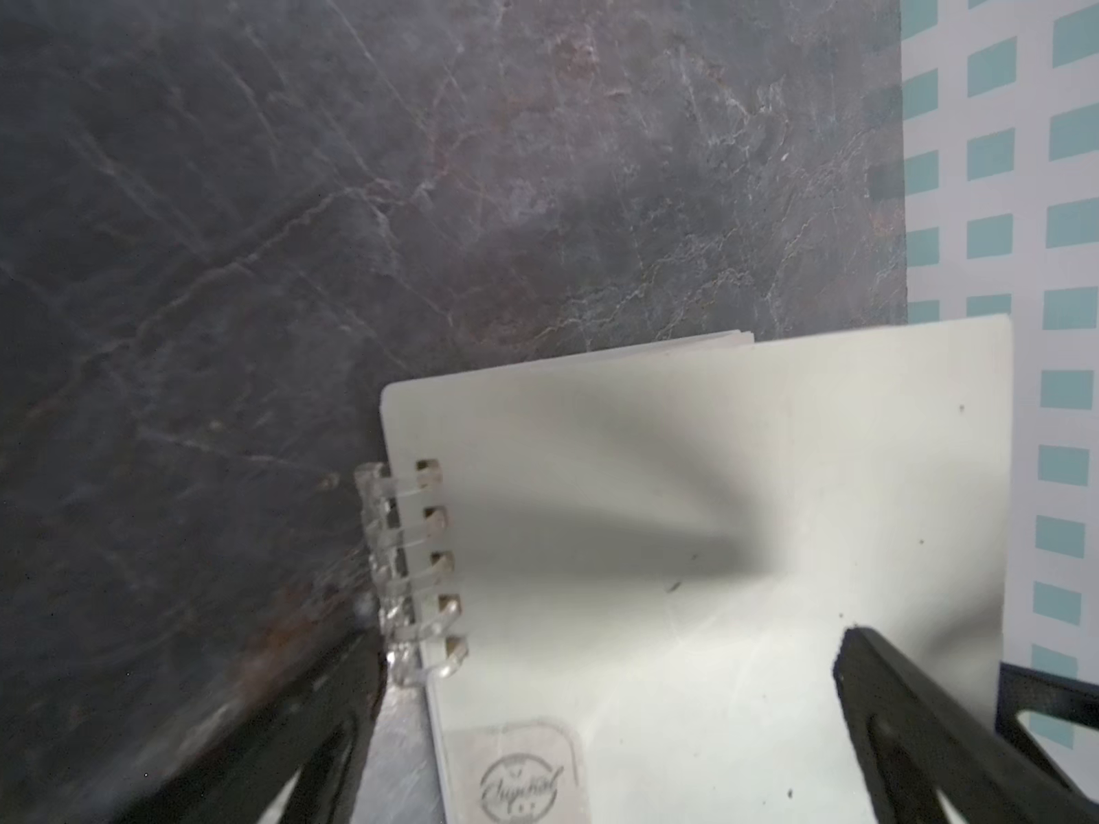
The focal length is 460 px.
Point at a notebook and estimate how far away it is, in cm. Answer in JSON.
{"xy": [640, 522], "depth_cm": 10.9}
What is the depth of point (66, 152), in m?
0.070
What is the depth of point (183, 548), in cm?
8.0
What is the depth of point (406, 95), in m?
0.102
